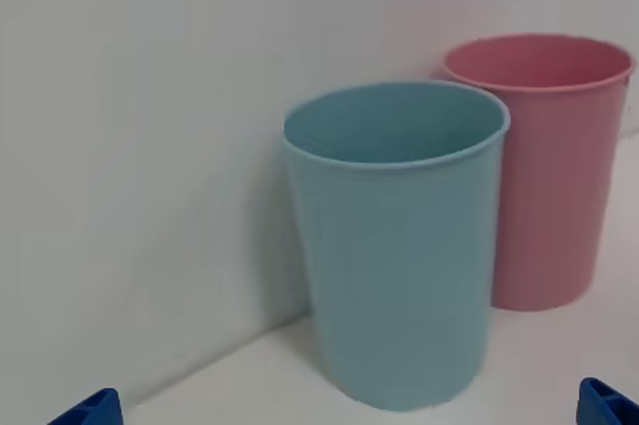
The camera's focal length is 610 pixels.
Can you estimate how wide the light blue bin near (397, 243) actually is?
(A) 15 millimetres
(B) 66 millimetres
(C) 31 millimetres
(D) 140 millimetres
D
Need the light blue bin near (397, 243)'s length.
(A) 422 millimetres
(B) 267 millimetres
B
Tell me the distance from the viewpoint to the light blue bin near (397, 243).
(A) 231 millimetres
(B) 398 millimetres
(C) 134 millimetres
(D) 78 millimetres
B
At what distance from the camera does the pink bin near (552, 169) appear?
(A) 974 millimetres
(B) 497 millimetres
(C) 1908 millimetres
B
